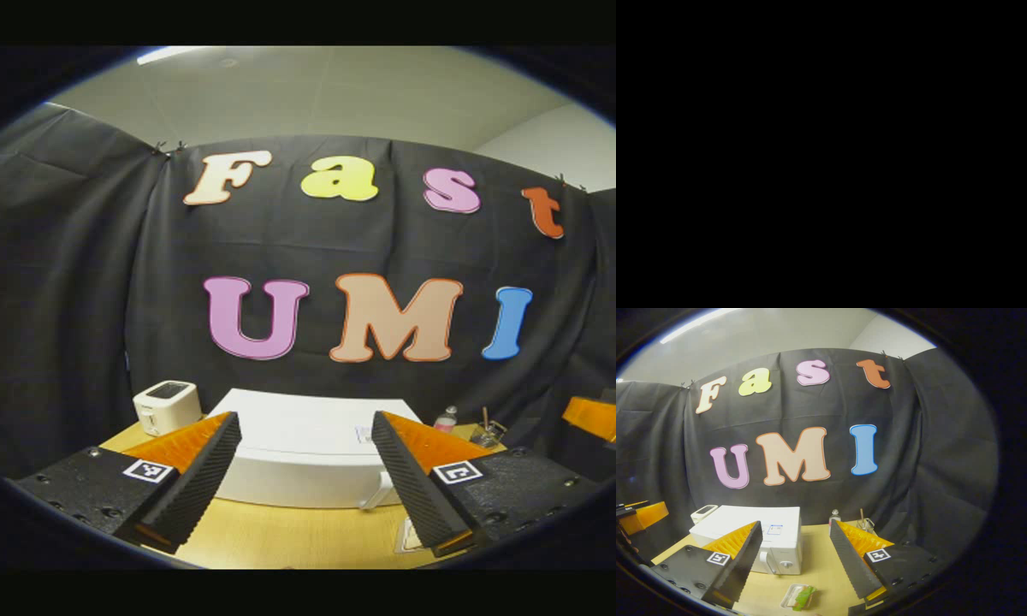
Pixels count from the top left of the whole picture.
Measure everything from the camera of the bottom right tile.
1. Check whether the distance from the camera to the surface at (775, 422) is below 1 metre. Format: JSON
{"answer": true}
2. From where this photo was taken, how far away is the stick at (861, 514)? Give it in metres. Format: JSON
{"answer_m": 0.700}
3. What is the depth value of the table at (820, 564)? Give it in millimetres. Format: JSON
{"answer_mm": 450}
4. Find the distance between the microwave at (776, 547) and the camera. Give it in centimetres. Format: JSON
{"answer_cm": 31.7}
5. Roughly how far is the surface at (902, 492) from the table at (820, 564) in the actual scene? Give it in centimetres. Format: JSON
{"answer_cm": 70.7}
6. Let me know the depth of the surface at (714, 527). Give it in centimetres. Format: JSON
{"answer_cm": 34.7}
